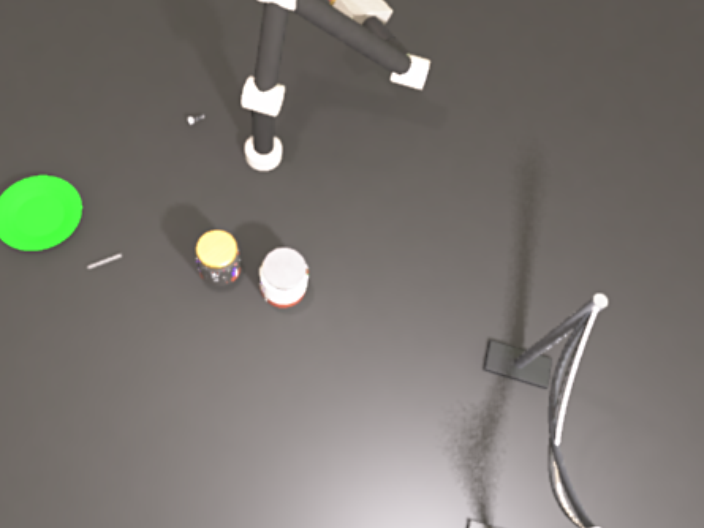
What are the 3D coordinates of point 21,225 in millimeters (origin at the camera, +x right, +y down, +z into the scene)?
(-624, -73, 1236)

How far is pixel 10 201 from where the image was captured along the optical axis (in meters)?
1.243

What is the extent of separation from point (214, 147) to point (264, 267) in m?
0.342

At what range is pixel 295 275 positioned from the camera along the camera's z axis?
3.813ft

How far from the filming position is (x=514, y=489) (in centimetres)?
115.9

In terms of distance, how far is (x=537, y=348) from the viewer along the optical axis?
113.0cm

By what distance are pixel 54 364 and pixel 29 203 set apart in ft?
1.074

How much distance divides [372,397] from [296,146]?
543mm

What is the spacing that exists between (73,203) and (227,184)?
0.294m

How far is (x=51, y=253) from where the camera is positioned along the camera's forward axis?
4.020 ft

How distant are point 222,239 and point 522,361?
0.577 m

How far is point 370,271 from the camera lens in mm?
1288

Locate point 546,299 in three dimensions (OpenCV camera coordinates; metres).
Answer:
(0.379, 0.068, 1.309)

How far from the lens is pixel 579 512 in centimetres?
80.1

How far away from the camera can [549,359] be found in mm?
1244

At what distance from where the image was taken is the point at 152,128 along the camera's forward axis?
1358 millimetres

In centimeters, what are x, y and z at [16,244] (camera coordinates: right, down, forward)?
(-61.8, -3.7, 120.7)
